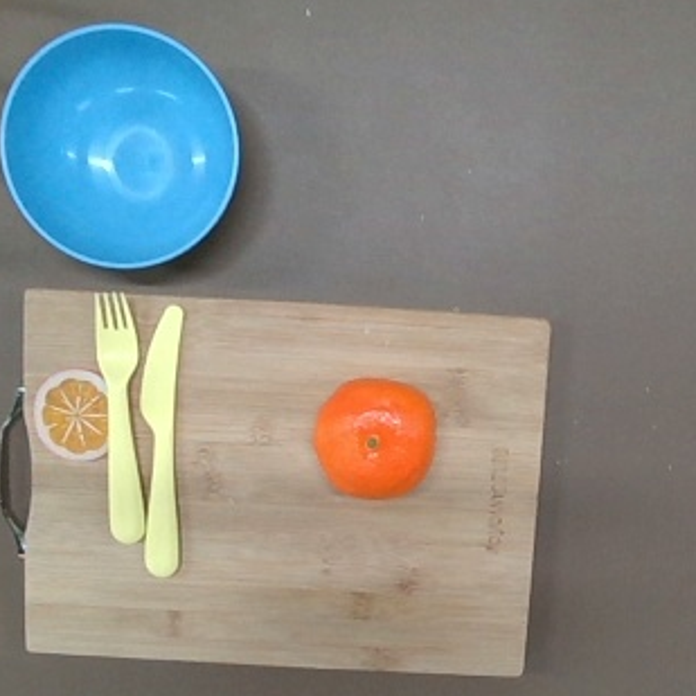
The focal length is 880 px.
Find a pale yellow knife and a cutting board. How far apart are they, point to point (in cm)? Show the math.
Pale yellow knife: pixel (163, 361), depth ≈ 54.4 cm
Cutting board: pixel (302, 575), depth ≈ 56.8 cm
Difference in the image plane ≈ 16.1 cm
Depth difference = 56.8 - 54.4 = 2.4 cm
Total distance = √(difference in the image plane² + depth difference²) = √(16.1² + 2.4²) = 16.3 cm
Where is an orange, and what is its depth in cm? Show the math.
Location: (377, 420)
Opposite edges: (314, 439), (435, 439)
Size in pixels = 435 - 314 = 121 px
True size ≈ 7.1 cm
Distance from the camera = focal length × true size / size in pixels = 880 × 7.1 / 121 = 51.6 cm
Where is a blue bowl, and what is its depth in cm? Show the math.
Location: (118, 125)
Opposite edges: (119, 25), (119, 266)
Size in pixels = 266 - 25 = 241 px
True size ≈ 13.5 cm
Distance from the camera = focal length × true size / size in pixels = 880 × 13.5 / 241 = 49.3 cm
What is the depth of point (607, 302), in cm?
56.6
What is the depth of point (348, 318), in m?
0.548
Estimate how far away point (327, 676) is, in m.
0.590
